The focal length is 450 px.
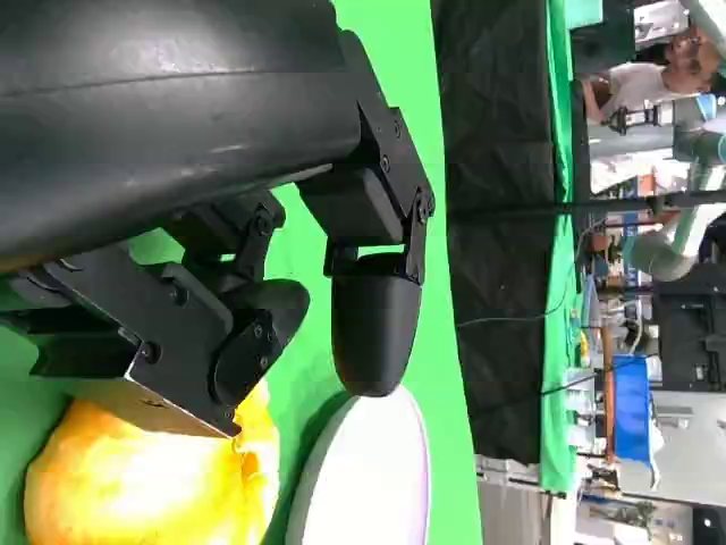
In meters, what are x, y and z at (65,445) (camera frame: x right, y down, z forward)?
(-0.090, 0.051, 0.131)

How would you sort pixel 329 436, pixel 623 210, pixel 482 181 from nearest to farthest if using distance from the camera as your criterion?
pixel 329 436
pixel 623 210
pixel 482 181

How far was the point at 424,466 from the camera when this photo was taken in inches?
14.98

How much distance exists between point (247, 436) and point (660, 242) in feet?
5.186

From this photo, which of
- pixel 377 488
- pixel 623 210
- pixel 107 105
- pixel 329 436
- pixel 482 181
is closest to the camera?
pixel 107 105

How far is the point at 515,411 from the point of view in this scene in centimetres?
101.5

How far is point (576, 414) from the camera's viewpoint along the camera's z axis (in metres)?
1.015

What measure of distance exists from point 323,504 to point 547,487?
92.9 cm

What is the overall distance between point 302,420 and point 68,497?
15.2 cm

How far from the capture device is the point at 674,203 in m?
0.749

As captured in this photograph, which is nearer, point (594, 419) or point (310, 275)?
point (310, 275)

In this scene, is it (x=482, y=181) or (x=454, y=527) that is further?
(x=482, y=181)

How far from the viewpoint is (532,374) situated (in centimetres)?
97.4

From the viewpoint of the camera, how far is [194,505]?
142mm

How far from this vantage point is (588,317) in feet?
4.653

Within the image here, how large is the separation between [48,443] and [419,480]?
12.17 inches

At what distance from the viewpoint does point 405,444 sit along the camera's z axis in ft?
1.218

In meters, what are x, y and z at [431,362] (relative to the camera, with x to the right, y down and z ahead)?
(0.066, 0.094, 0.475)

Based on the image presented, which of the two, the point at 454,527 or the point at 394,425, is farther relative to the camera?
the point at 454,527

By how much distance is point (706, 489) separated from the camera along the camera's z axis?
1164mm

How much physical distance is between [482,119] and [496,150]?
6.7cm

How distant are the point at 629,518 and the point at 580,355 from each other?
7016mm

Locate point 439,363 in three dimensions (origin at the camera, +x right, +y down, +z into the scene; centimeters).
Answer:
(7.8, 10.0, 49.9)
